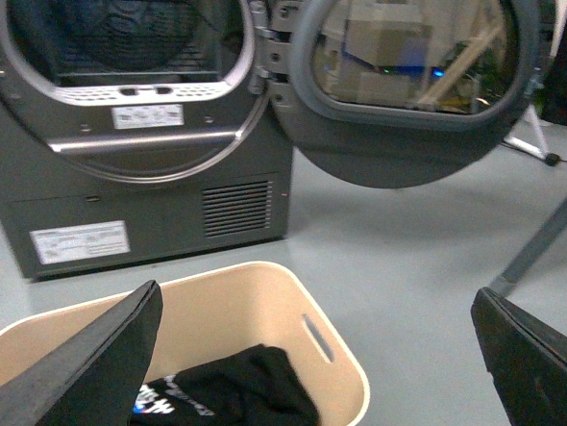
[INFO] 3D dist the surface at x=255, y=65 to the surface at x=139, y=340 (mm): 782
[INFO] more distant: the surface at x=139, y=340 or the surface at x=121, y=130: surface at x=121, y=130
[INFO] the surface at x=255, y=65 depth (from camera) (mm): 794
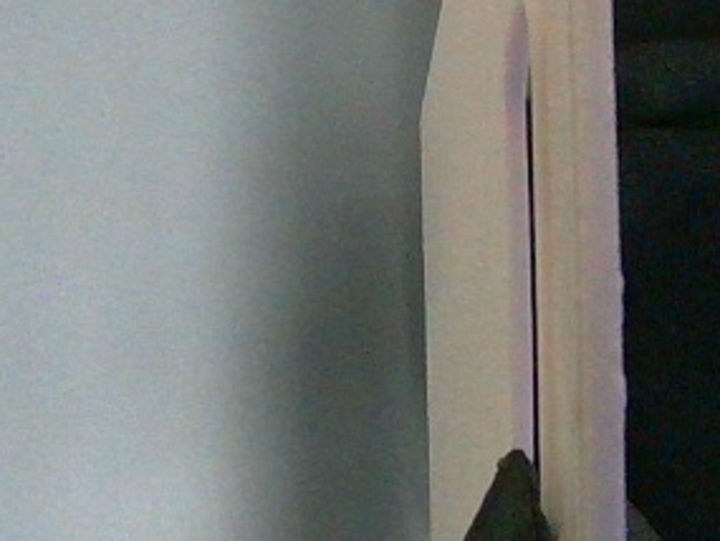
[INFO] 3D dist the surface at x=294, y=425 to the surface at x=253, y=170 (mm): 88
[INFO] the surface at x=253, y=170 depth (from camera) (mm): 350
